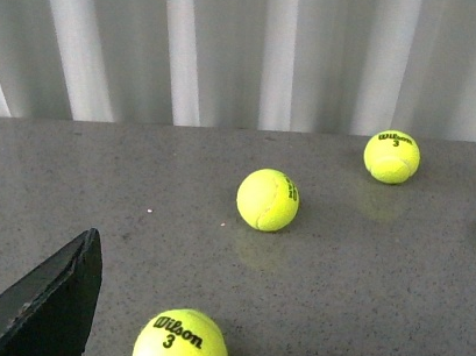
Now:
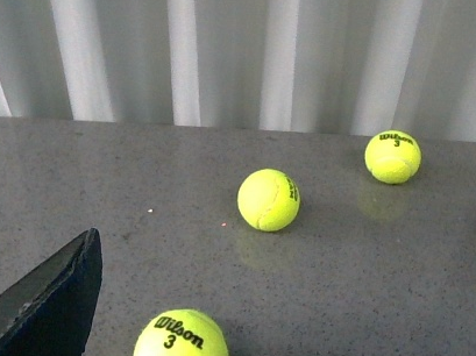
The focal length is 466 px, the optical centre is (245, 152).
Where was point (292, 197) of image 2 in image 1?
[291, 197]
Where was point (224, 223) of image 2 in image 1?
[223, 223]
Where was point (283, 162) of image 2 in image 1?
[282, 162]
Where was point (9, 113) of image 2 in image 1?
[9, 113]
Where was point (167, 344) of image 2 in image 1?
[166, 344]
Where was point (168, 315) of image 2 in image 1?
[167, 315]
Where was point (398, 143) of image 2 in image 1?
[397, 143]
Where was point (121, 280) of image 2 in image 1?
[120, 281]
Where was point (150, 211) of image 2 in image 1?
[149, 211]
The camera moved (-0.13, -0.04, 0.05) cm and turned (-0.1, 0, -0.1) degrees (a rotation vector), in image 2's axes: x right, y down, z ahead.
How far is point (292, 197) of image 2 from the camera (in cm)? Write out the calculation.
In image 1: (291, 197)
Lens distortion: small
Corrected for the turn = (291, 197) rotated by (0.1, 0, 0.1) degrees = (291, 196)
Parallax in x = 291 - 292 = -1 px, too small to triangulate
Depth by eye ≈ 48.2 cm
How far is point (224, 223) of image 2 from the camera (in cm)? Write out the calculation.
In image 1: (223, 223)
Lens distortion: small
Corrected for the turn = (223, 223) rotated by (0.1, 0, 0.1) degrees = (223, 222)
Parallax in x = 223 - 224 = -1 px, too small to triangulate
Depth by eye ≈ 51.5 cm
